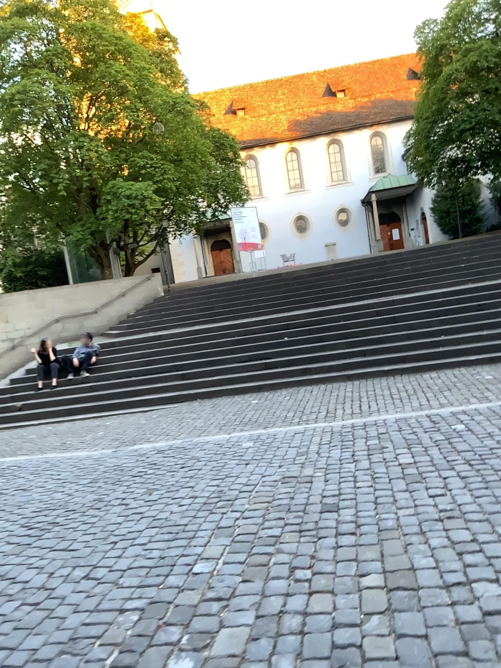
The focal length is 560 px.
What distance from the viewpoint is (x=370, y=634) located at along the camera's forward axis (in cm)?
228

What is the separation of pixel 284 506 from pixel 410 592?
4.89ft

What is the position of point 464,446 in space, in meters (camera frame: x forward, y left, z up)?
(4.75, -1.83, -1.02)

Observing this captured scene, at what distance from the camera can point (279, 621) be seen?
249 centimetres

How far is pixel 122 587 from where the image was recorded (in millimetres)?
3070

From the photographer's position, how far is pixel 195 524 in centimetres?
386

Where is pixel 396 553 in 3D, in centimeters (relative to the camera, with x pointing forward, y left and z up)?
(296, -78, -120)

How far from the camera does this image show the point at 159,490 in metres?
4.83

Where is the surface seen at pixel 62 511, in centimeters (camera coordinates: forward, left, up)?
(469, 157, -155)

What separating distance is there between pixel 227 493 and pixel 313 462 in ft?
3.03

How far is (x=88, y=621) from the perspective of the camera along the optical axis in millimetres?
2770

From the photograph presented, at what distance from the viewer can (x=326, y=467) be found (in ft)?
15.7

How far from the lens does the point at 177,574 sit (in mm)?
3125

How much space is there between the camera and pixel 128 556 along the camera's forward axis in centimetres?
349
